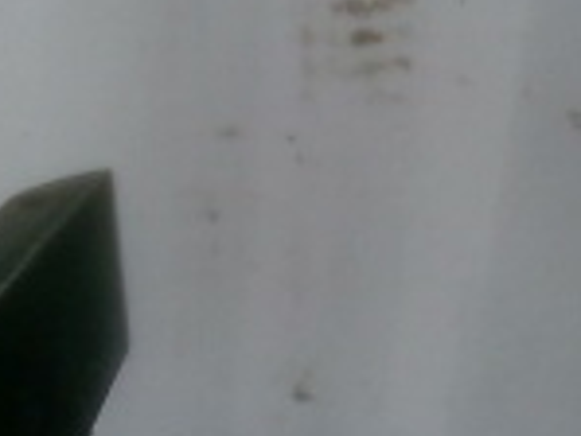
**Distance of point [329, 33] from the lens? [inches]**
It's 11.7 inches away.

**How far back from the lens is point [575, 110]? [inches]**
11.3 inches, roughly.

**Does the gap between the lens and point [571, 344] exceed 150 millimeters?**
yes

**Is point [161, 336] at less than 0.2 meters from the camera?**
no

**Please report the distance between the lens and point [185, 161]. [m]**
It's 0.316 meters away.

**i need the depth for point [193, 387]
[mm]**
Somewhere near 331 millimeters.

